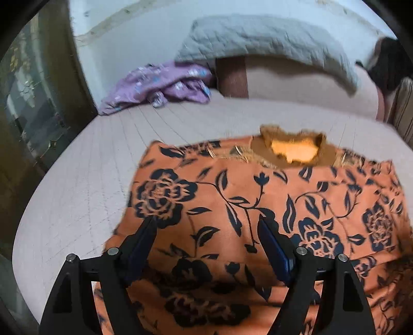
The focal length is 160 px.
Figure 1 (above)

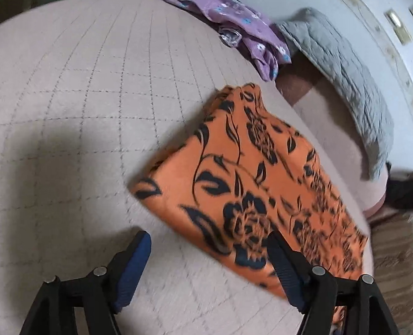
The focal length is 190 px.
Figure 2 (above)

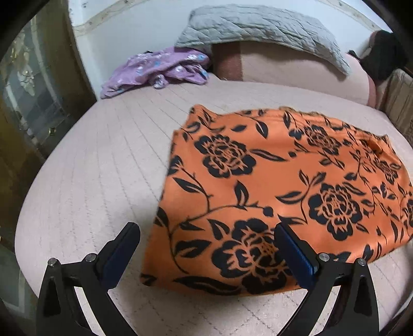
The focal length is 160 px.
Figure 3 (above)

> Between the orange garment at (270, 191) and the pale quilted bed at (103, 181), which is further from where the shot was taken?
the pale quilted bed
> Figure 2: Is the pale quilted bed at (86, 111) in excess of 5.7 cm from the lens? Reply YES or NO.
YES
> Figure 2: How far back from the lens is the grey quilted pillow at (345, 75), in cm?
37.3 cm
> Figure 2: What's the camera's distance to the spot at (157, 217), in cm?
13.0 cm
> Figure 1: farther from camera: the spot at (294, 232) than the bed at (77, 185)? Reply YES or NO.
NO
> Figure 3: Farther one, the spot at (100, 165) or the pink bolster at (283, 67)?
the pink bolster at (283, 67)
